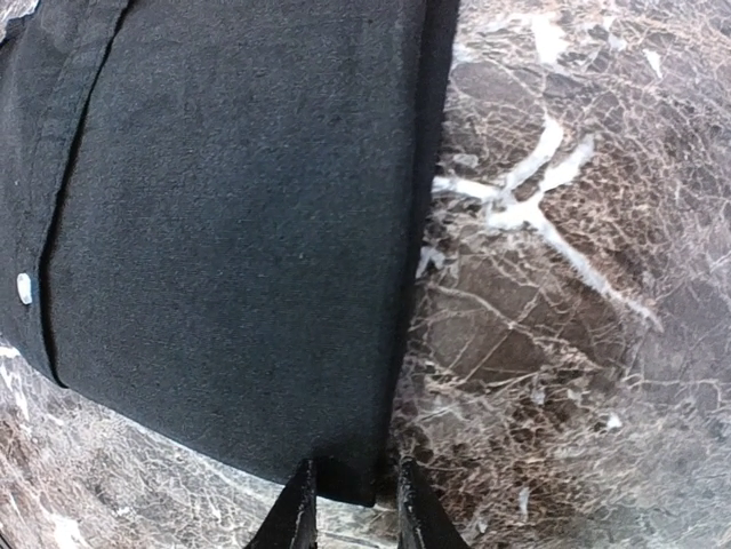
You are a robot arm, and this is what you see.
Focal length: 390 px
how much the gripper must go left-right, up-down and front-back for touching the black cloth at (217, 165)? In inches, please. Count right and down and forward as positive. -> [-1.5, -2.8, 1.6]
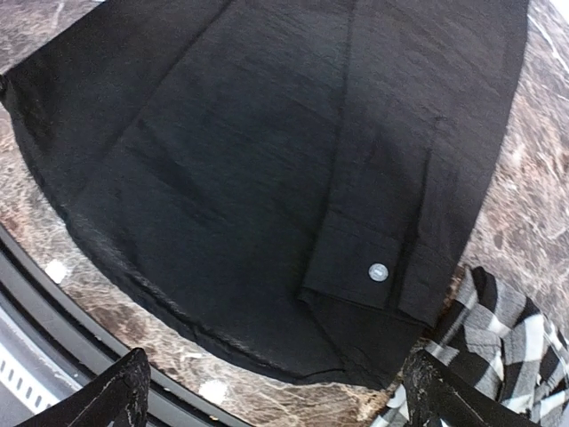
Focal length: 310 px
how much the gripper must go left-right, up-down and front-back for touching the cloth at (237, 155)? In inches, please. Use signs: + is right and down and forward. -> [-1.0, -1.5, 5.1]
